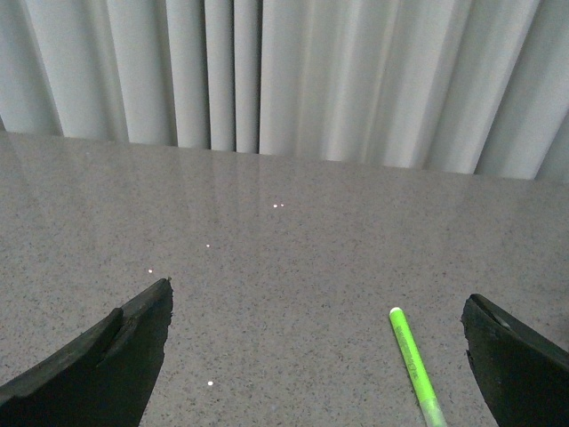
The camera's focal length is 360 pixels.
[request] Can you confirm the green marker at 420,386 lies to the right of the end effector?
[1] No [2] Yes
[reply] [2] Yes
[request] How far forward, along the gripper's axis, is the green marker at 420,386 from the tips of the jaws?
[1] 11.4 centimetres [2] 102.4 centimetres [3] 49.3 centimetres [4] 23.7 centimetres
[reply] [1] 11.4 centimetres
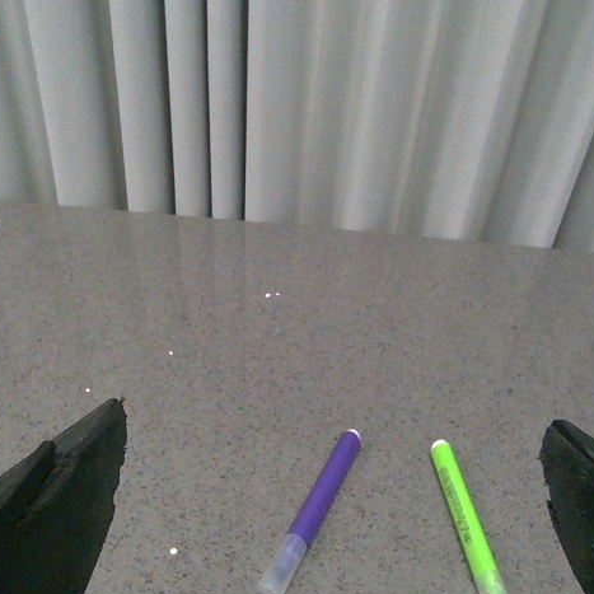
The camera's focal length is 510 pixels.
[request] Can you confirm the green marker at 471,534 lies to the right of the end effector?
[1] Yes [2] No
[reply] [1] Yes
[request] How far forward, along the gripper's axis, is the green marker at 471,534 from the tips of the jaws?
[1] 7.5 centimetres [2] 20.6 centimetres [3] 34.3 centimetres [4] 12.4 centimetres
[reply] [4] 12.4 centimetres
